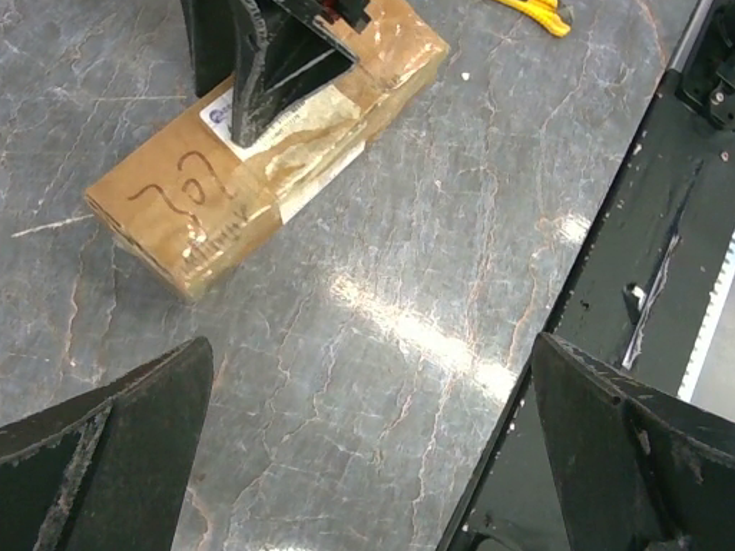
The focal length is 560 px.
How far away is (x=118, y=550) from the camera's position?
0.097 metres

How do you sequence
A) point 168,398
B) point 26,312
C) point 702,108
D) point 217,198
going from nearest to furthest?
point 168,398, point 217,198, point 26,312, point 702,108

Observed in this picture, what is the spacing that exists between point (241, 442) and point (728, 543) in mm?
316

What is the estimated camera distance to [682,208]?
18.59 inches

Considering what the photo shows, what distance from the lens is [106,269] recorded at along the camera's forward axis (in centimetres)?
35.4

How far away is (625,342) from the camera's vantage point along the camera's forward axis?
43.0 centimetres

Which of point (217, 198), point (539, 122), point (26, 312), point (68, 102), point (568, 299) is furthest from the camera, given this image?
point (539, 122)

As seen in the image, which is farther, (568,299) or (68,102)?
(568,299)

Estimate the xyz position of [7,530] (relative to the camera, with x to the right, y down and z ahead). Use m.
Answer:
(-0.045, 0.032, 0.070)

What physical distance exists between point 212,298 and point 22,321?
11.1cm

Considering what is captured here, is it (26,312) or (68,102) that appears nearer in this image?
(26,312)

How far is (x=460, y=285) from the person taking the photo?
1.345ft

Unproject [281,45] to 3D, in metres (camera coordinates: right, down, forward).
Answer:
(-0.041, -0.110, 0.269)

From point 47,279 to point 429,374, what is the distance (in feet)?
0.826

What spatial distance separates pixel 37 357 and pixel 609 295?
401mm

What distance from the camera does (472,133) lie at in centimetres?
44.0

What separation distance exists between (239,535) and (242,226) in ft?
0.618

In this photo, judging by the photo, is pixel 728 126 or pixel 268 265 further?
pixel 728 126

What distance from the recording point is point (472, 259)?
0.417 meters

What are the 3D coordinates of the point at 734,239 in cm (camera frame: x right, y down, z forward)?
(31.9, -3.1, 47.9)

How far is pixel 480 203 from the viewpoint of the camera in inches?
16.86

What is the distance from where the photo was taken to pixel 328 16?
0.269m

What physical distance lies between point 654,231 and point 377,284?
0.800 ft
